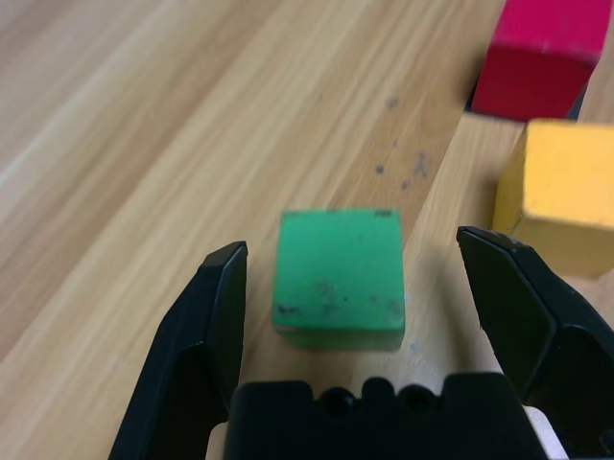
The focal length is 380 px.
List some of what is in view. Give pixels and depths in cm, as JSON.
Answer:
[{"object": "green block", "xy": [338, 279], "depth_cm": 12.2}]

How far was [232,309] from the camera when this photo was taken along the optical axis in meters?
0.101

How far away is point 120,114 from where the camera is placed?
9.16 inches

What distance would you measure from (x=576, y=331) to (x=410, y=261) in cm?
8.9

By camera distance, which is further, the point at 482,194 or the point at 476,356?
the point at 482,194

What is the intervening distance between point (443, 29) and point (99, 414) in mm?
268

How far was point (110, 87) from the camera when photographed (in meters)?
0.247

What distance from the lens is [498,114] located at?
0.188 m

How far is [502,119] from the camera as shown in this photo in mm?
190

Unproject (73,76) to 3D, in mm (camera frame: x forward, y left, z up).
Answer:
(259, 163, 108)

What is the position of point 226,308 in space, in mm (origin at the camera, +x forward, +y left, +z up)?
(95, 20, -19)

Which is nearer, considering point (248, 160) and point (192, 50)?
point (248, 160)

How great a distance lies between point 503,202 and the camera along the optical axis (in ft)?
0.502

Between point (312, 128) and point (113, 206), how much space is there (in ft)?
0.372

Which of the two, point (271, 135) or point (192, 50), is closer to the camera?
point (271, 135)

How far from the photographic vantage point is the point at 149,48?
26.2 cm

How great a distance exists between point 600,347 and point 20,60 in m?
0.369

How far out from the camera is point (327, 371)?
5.73 inches
